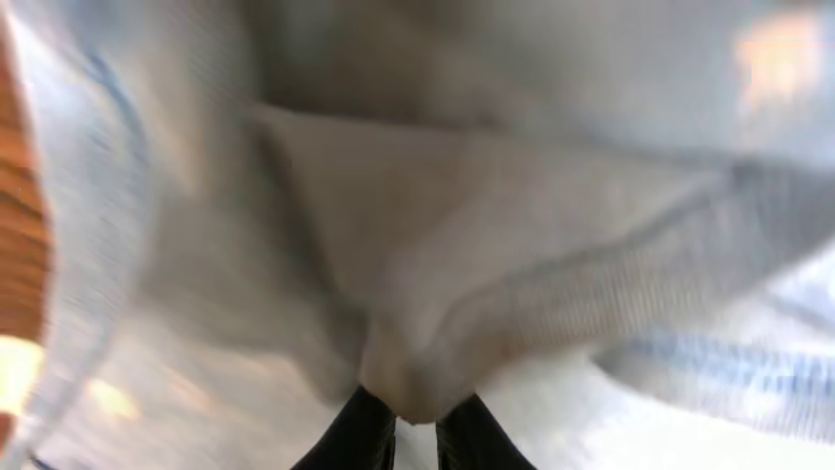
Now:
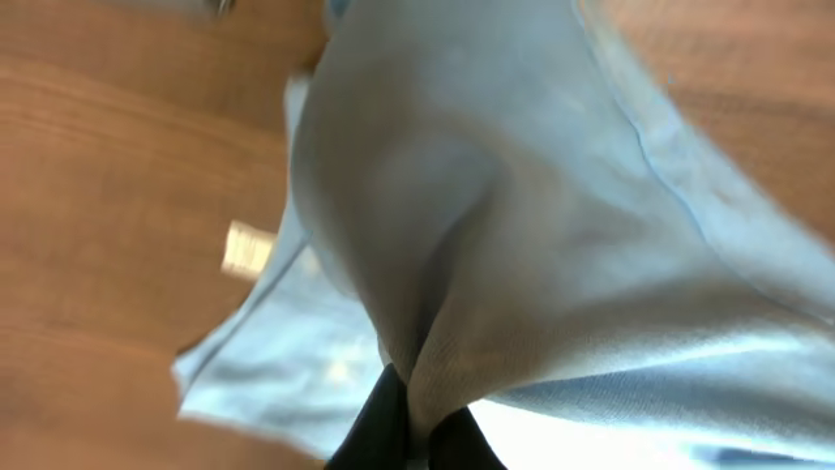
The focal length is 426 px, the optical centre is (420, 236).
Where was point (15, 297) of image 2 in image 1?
out of view
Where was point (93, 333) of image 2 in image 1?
out of view
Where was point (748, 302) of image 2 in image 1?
out of view
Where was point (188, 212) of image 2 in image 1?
out of view
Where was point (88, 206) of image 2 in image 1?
out of view
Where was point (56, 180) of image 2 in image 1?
out of view
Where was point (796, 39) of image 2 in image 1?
out of view
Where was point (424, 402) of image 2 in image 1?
on the gripper
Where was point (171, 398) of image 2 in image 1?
out of view
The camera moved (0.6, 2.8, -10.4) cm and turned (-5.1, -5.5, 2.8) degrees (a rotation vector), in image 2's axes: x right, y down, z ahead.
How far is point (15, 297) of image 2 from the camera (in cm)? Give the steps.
In image 1: out of view, so can't triangulate
Depth ≈ 26.0 cm
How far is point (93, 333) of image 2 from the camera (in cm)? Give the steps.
In image 1: out of view, so can't triangulate
Depth ≈ 26.8 cm
